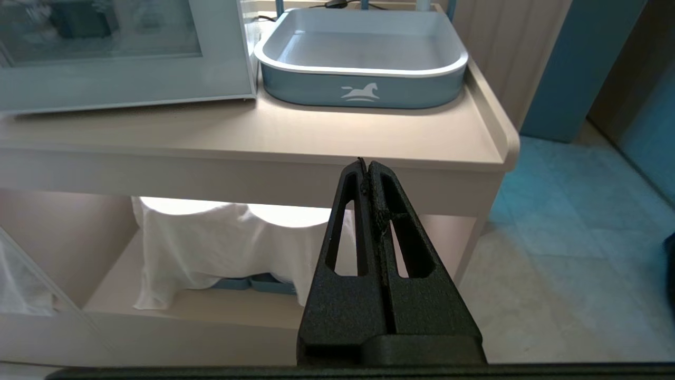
Input: How far does the camera sit from the door at x=121, y=79?
A. 0.83 metres
B. 0.16 metres
C. 0.28 metres
D. 0.48 metres
Output: D
Input: Distance of the surface at x=470, y=145 from the lens?
A. 0.46 metres
B. 0.82 metres
Output: A
Input: Depth of the surface at x=122, y=164 from the viewer?
A. 0.48 metres
B. 0.32 metres
Output: A
Input: Tell me the distance from the viewpoint to the surface at x=651, y=309.
A. 1.34 metres
B. 0.38 metres
C. 0.72 metres
Output: A
Input: How far away from the viewer does the surface at x=289, y=172 sit?
A. 0.30 metres
B. 0.74 metres
C. 0.47 metres
Output: C
Input: Judging from the image, how far is the surface at x=638, y=137 from the door at x=121, y=79?
A. 2.48 metres
B. 4.32 metres
Output: A
Input: In the actual world, the surface at x=470, y=145 is how far from the surface at x=651, y=309?
A. 3.10 metres
B. 1.46 metres
Output: B
Input: Measure how much further back the surface at x=638, y=137 is relative to the surface at x=190, y=101.
A. 1.42 metres
B. 0.96 metres
Output: A
